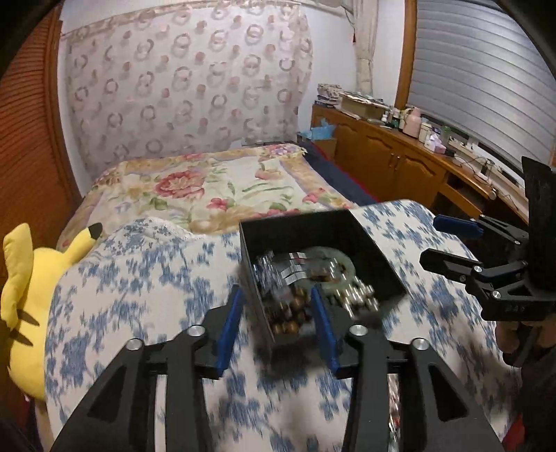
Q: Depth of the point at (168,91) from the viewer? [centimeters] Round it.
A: 133 cm
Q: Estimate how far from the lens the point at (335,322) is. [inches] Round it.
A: 3 in
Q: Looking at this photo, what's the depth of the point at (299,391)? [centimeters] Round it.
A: 15 cm
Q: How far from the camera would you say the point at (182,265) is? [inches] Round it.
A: 9 in
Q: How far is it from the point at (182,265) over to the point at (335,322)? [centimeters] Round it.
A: 21 cm
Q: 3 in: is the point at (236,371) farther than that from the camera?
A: yep
